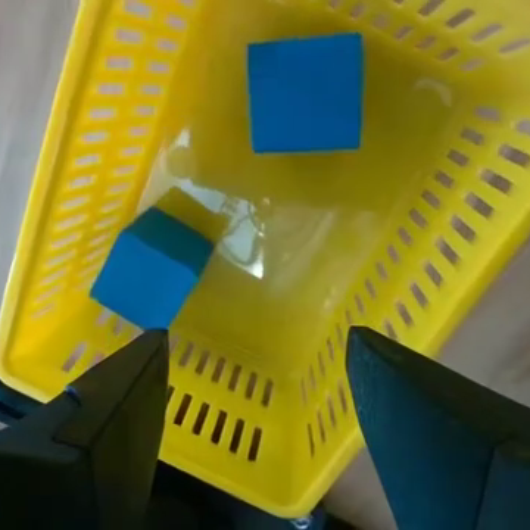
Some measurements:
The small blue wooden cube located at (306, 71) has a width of 3 centimeters.
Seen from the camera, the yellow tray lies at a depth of 17 centimeters.
